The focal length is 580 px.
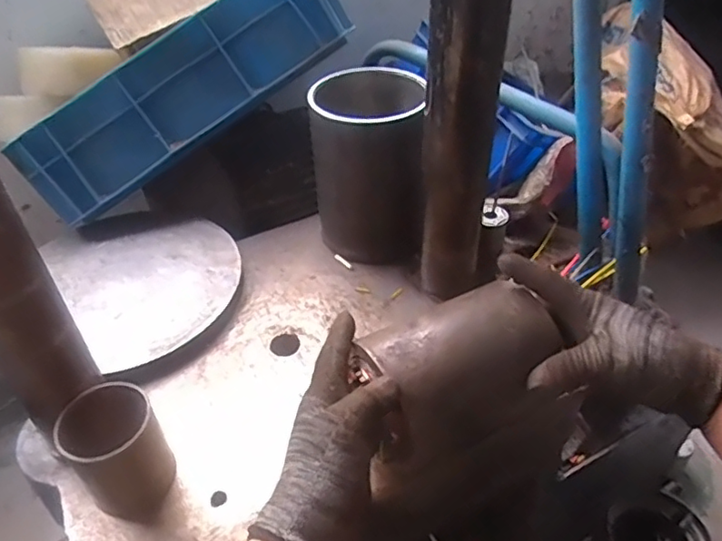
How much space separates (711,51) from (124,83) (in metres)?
1.330

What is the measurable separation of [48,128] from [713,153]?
982mm

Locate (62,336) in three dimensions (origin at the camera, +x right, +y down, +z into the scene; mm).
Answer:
(-238, 52, 460)

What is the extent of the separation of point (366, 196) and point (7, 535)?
763mm

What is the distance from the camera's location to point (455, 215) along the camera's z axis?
0.585 meters

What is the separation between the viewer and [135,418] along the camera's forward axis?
43.8 centimetres

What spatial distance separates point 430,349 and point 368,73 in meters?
0.354

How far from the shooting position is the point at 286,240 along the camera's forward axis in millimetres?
741

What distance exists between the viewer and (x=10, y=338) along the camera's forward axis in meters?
0.415

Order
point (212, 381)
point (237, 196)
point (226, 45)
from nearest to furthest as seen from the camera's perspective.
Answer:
point (212, 381) < point (226, 45) < point (237, 196)

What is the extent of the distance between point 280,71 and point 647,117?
1.365 ft

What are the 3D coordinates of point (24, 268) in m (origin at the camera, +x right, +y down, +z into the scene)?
(-0.237, -0.002, 0.406)

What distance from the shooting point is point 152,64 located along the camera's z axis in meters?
0.672

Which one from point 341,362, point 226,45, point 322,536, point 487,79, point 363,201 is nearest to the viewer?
point 322,536

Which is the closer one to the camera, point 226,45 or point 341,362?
point 341,362

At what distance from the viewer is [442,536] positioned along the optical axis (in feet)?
2.593

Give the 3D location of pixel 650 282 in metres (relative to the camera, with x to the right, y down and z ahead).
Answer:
(0.646, 0.027, 1.310)

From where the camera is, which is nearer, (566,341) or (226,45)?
(566,341)

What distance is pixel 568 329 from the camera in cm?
46.7

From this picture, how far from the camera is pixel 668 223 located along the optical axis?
121.3cm

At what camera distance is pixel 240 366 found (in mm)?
579

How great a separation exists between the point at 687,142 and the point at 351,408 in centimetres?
86.5

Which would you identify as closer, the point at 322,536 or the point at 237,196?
the point at 322,536
